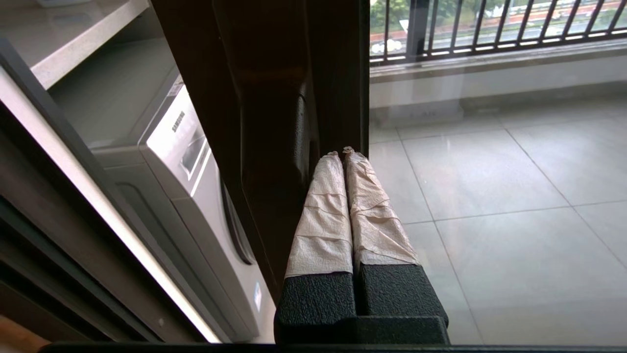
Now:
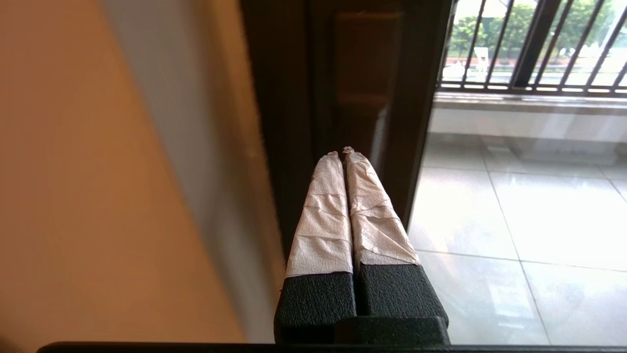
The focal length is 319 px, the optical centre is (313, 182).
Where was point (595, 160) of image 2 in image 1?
[491, 112]
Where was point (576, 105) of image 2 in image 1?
[468, 64]
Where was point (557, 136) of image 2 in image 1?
[454, 96]
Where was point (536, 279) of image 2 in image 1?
[450, 233]
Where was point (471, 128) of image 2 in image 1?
[381, 102]
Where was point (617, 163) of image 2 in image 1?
[509, 112]
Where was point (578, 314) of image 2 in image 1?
[486, 256]
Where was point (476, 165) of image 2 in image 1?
[389, 136]
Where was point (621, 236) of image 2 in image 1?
[516, 177]
